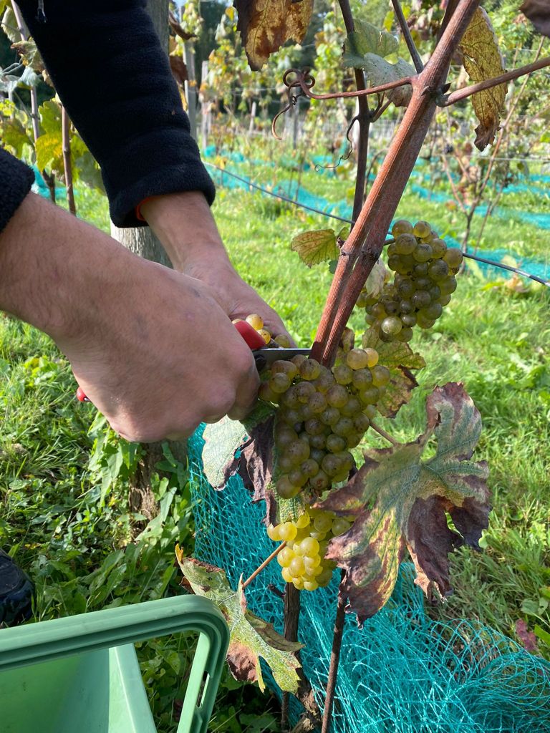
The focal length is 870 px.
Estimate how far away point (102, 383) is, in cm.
51.4
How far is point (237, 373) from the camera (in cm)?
52.0
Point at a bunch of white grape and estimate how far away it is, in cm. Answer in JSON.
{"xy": [321, 417], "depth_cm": 51.8}
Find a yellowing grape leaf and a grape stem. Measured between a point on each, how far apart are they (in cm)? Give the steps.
Yellowing grape leaf: pixel (412, 506), depth: about 52.1 cm
Grape stem: pixel (264, 564), depth: about 58.9 cm
Difference in the image plane: about 10.3 cm
Depth difference = 58.9 - 52.1 = 6.8 cm
Straight-line distance = sqrt(difference in the image plane^2 + depth difference^2) = sqrt(10.3^2 + 6.8^2) = 12.3 cm
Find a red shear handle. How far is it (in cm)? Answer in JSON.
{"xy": [240, 328], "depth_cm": 56.8}
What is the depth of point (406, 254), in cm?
54.8
